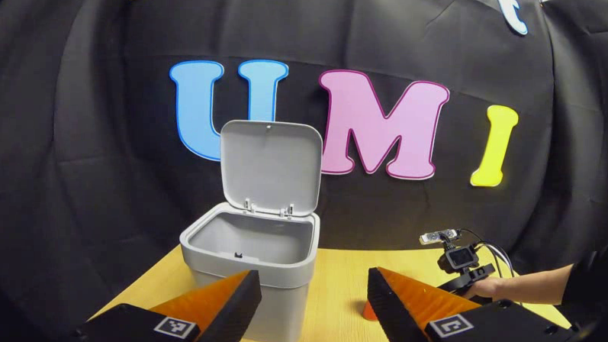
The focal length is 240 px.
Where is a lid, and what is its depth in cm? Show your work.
Position in the image: (268, 150)
Endpoints: (220, 164), (320, 170)
Span in pixels = √((320 − 220)² + (170 − 164)²) = 100 px
True span ≈ 19.0 cm
Depth = focal length × true span / span in pixels = 240 × 19.0 / 100 = 45.6 cm
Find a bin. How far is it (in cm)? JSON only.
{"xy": [258, 230], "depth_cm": 48.6}
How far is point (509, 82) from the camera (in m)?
0.564
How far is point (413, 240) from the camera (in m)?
0.750
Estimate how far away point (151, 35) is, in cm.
53.2
